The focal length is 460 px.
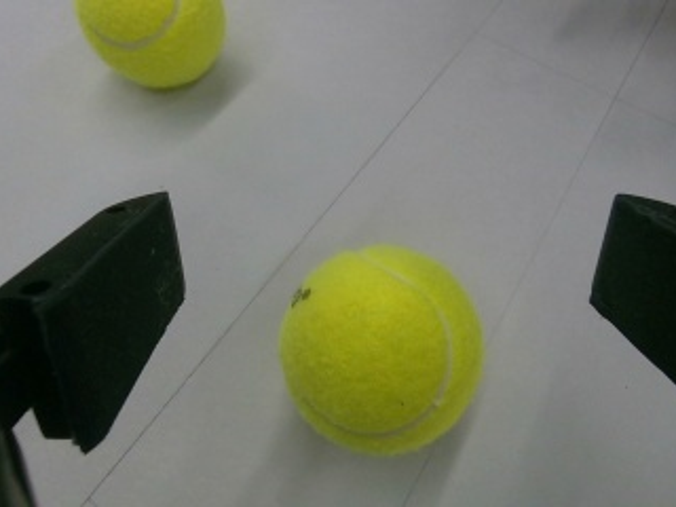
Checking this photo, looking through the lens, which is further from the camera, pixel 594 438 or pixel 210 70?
pixel 210 70

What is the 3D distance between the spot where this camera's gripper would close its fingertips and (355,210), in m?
0.110

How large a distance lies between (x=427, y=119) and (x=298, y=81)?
7.4cm

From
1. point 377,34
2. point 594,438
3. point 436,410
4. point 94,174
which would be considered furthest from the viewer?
point 377,34

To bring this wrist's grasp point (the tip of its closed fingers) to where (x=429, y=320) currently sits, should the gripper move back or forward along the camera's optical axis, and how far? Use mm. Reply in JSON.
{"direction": "forward", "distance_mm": 20}

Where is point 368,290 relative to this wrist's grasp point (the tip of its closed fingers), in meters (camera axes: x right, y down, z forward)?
(-0.001, 0.015, 0.023)

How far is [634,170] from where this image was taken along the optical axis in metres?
0.234

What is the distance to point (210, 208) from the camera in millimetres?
214

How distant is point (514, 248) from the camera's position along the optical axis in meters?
0.210

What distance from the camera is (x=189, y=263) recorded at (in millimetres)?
201

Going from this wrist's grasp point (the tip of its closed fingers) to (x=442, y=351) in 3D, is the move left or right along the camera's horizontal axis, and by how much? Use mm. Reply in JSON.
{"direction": "right", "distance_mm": 19}

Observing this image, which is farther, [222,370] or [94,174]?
[94,174]

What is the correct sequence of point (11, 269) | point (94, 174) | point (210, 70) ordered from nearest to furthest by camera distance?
point (11, 269), point (94, 174), point (210, 70)

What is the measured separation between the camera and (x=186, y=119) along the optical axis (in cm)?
23.8

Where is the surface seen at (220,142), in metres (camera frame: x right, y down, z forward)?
(-0.058, -0.055, 0.232)

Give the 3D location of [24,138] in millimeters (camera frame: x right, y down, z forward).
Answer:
(-153, -56, 230)

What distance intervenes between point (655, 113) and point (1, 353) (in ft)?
1.025

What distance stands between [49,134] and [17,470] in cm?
22.9

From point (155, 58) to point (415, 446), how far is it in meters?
0.198

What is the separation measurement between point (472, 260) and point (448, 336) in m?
0.086

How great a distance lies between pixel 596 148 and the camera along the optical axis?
24.0 cm

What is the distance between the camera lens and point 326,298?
0.133 metres

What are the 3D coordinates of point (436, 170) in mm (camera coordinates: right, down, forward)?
(50, -42, 229)

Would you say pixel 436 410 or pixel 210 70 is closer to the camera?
pixel 436 410

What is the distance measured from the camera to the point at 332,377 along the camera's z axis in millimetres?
125

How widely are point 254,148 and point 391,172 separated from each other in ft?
0.228

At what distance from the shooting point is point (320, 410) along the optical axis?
13.1 cm
